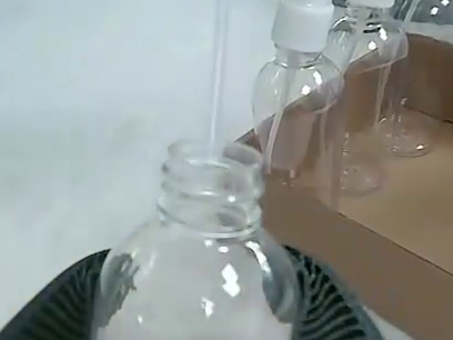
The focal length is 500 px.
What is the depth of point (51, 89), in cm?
46.2
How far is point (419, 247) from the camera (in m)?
0.276
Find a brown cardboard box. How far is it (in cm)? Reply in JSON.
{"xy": [442, 251], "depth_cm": 27.3}
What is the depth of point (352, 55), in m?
0.263
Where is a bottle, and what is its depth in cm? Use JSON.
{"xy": [299, 85], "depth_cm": 21.7}
